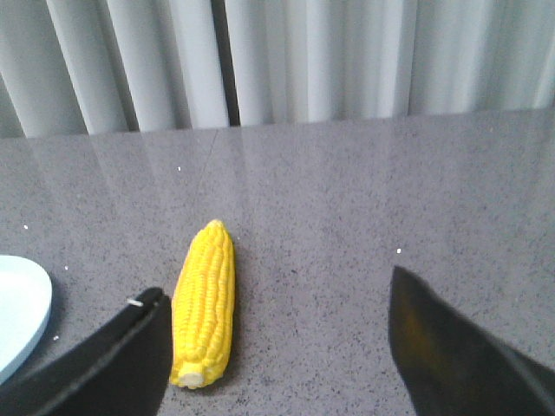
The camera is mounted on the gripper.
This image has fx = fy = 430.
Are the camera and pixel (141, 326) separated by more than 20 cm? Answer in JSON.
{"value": false}
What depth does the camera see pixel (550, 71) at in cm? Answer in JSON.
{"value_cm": 65.8}
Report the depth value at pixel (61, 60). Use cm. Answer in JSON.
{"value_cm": 70.5}
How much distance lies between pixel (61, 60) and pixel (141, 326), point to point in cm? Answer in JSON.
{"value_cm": 73.5}
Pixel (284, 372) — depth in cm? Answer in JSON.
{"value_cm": 32.0}
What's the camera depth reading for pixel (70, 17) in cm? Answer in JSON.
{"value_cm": 63.9}
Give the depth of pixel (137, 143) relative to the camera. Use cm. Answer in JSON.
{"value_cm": 67.6}
